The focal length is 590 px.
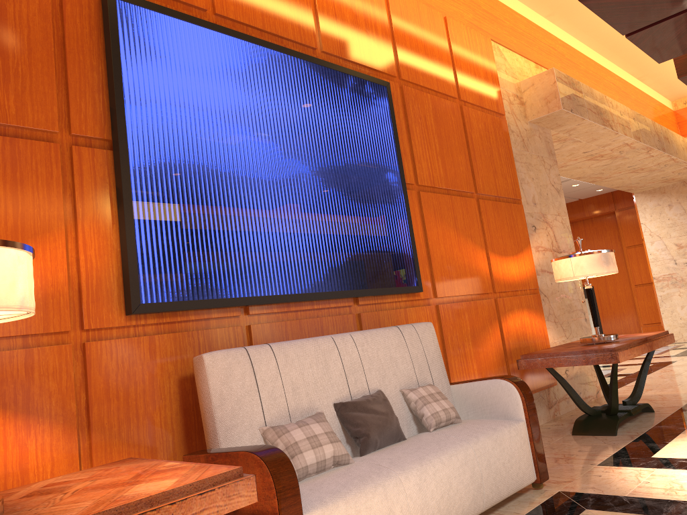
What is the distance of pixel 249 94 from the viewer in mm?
3124

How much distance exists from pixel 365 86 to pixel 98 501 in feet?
9.80

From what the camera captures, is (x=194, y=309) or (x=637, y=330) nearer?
(x=194, y=309)

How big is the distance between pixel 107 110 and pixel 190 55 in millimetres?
546

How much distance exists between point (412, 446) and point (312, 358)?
0.60 m

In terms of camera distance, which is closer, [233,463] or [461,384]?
[233,463]

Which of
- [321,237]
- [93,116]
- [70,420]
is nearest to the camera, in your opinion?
[70,420]

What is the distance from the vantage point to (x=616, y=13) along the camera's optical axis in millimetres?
5066

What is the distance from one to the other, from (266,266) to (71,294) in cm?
93

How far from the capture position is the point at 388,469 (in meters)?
2.38

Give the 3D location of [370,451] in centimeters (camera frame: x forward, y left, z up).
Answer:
(264, -12, -97)

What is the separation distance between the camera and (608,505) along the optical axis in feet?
8.94

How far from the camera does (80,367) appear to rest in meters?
2.28

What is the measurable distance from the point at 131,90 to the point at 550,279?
4.17 metres

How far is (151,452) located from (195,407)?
26 cm

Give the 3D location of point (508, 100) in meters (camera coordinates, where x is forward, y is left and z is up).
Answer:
(5.67, -1.58, 1.27)

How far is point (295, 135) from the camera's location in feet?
10.9

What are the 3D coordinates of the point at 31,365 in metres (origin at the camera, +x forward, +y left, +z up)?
(2.14, 1.13, -0.47)

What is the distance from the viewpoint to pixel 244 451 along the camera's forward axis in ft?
6.63

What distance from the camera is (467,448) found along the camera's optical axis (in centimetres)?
270

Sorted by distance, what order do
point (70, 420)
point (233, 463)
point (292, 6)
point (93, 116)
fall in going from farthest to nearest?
point (292, 6), point (93, 116), point (70, 420), point (233, 463)

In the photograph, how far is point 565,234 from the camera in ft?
19.5

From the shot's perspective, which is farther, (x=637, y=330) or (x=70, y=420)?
(x=637, y=330)
